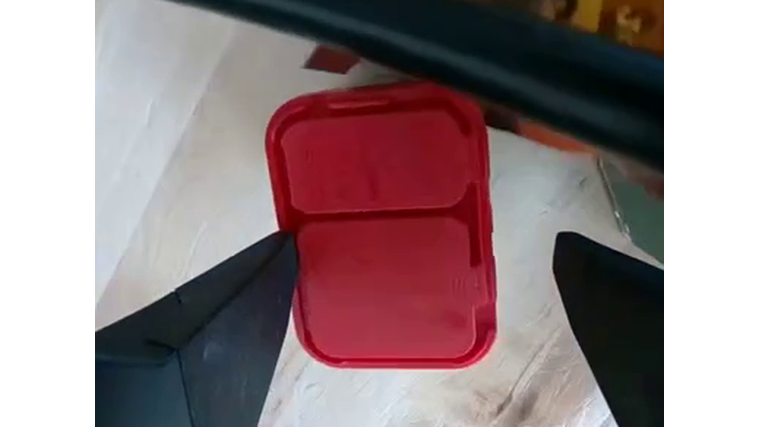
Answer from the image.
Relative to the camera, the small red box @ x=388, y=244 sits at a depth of 4.3 inches.
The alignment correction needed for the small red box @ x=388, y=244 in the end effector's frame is 0.4 inches to the left and 0.1 inches up.
